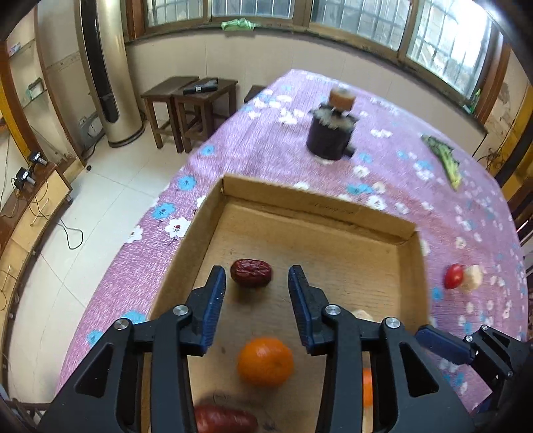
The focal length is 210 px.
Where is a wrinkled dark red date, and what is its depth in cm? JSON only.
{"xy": [250, 272], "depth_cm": 14.7}
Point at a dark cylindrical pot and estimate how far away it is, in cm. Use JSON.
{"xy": [331, 140], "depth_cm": 23.4}
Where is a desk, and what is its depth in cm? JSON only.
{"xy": [266, 150], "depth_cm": 25.3}
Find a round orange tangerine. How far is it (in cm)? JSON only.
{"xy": [264, 361], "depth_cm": 10.0}
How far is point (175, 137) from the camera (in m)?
1.25
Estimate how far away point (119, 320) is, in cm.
6.6
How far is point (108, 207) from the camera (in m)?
1.08
